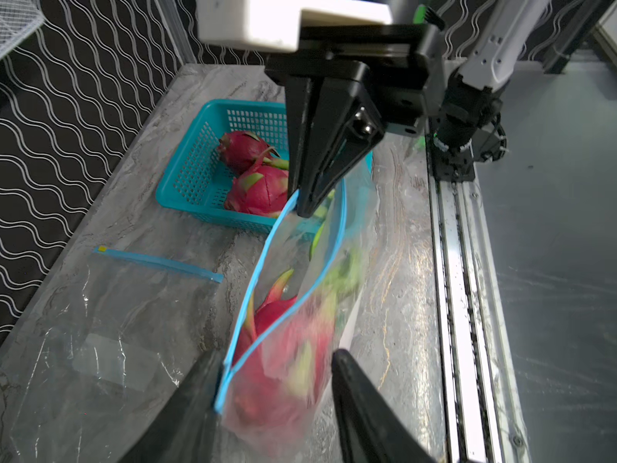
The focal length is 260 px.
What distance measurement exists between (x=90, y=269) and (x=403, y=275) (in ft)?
1.912

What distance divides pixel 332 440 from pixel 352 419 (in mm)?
353

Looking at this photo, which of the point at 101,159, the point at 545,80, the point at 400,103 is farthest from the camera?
the point at 545,80

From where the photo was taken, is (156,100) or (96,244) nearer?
(96,244)

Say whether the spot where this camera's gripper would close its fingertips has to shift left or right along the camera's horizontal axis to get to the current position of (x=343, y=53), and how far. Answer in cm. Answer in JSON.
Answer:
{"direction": "right", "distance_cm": 3.0}

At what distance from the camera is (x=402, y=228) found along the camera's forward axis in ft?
1.638

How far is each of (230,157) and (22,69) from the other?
0.389 m

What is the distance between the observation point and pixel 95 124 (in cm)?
53.6

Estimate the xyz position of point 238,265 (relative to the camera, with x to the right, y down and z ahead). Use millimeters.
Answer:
(-132, 58, 468)

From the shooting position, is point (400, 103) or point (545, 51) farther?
point (545, 51)

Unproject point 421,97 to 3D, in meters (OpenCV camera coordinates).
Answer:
(0.060, -0.068, 0.144)

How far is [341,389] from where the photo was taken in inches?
3.41

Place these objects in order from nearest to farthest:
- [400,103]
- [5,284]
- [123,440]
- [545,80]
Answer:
[400,103] < [123,440] < [5,284] < [545,80]

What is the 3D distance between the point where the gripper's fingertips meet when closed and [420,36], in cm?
14.6

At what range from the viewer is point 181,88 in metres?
0.711

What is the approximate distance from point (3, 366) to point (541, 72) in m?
1.242

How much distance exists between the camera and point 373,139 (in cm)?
17.4

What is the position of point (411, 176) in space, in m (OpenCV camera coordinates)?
(0.205, -0.107, 0.552)

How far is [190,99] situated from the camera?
0.687 metres

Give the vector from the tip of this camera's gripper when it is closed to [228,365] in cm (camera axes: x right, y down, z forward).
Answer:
(-1.9, 0.2, 0.0)

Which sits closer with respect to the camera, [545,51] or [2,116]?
[2,116]

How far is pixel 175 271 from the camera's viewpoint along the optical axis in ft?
1.516

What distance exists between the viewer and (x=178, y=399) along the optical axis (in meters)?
0.069

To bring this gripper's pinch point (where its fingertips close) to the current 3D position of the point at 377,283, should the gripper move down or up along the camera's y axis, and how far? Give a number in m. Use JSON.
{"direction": "down", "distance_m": 0.033}

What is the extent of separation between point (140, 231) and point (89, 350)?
212mm

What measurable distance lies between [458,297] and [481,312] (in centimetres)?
3.4

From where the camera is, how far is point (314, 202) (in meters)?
0.168
